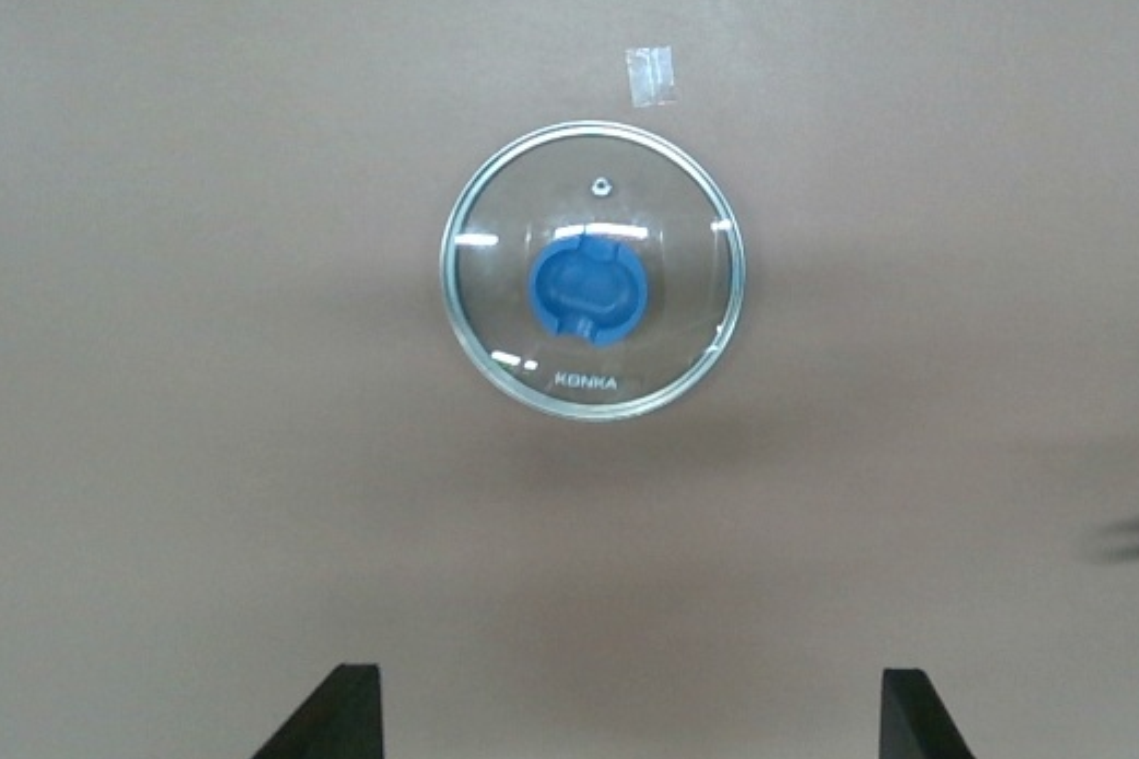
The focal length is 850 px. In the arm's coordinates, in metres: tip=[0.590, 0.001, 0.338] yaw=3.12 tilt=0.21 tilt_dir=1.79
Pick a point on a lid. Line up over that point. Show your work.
Lid: at (591, 261)
Where the gripper would land: (640, 310)
Gap right in the image ≈ -0.027 m
Gap up in the image ≈ 0.027 m
Image right, in the arm's axes = (cos(yaw), sin(yaw)) = (cos(3.12), sin(3.12)) = (-1.000, 0.022)
Image up, in the arm's axes = (-sin(yaw), cos(yaw)) = (-0.022, -1.000)
Move = gap right × image right + gap up × image up = -0.027 × (-1.000, 0.022) + 0.027 × (-0.022, -1.000) = (0.026, -0.028) m
Goal = tip + move = (0.590, 0.001) + (0.026, -0.028) = (0.616, -0.027) m
Distance to move = √(0.026² + (-0.028)²) = 0.038 m
Lined up before the move (within 0.02 m)? 0.038 ≥ 0.02, so no
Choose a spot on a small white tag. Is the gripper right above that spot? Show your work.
Small white tag: at (650, 64)
Where the gripper would land: (640, 310)
Gap right in the image ≈ 0.009 m
Gap up in the image ≈ 0.130 m
Image right, in the arm's axes = (cos(yaw), sin(yaw)) = (cos(3.12), sin(3.12)) = (-1.000, 0.022)
Image up, in the arm's axes = (-sin(yaw), cos(yaw)) = (-0.022, -1.000)
Move = gap right × image right + gap up × image up = 0.009 × (-1.000, 0.022) + 0.130 × (-0.022, -1.000) = (-0.012, -0.130) m
Goal = tip + move = (0.590, 0.001) + (-0.012, -0.130) = (0.578, -0.129) m
Distance to move = √((-0.012)² + (-0.130)²) = 0.131 m
Lined up (within 0.02 m)? 0.131 ≥ 0.02, so no
